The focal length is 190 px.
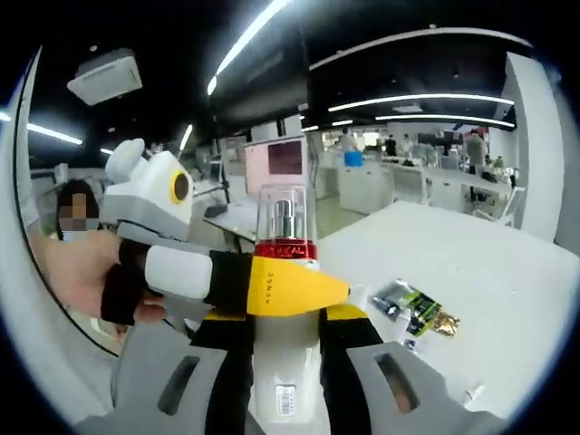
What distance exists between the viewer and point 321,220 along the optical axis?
2832 millimetres

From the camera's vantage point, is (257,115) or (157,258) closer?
(157,258)

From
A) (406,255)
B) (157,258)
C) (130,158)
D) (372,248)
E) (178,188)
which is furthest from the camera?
(372,248)

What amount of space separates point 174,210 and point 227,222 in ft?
1.689

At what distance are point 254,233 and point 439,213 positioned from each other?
0.934 metres

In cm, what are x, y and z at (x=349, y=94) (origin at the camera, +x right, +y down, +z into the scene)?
(150.0, -297.8, 376.0)

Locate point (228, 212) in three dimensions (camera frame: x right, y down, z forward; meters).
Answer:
(-0.223, -0.022, 0.712)

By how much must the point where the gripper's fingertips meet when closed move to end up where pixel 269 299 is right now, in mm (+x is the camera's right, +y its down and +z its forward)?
(-19, -22, -53)

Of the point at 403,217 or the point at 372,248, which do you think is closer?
the point at 372,248

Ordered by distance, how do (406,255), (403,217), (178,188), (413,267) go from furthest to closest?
(403,217) → (406,255) → (413,267) → (178,188)

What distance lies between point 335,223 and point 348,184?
68.7 centimetres

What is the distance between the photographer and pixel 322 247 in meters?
0.653

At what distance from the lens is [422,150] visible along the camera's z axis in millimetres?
3737

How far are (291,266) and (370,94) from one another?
501.2cm

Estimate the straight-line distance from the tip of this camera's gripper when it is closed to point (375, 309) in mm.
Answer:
324

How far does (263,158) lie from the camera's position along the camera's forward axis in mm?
733

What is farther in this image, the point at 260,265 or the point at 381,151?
the point at 381,151

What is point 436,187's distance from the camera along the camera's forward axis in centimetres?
175.0

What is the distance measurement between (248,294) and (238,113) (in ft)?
2.386

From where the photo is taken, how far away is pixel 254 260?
0.262 ft

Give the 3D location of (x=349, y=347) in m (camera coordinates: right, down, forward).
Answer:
(0.025, 0.051, 0.060)

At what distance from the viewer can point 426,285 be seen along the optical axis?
37.4cm

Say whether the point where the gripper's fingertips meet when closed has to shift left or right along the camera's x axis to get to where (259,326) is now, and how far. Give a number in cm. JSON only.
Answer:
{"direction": "left", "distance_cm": 2.6}

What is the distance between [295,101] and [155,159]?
0.419 m

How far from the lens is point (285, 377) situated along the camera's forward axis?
0.256 feet

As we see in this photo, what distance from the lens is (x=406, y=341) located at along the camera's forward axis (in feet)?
0.820

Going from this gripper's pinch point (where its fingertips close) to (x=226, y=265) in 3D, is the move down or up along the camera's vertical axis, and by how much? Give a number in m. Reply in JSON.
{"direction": "up", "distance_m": 0.035}
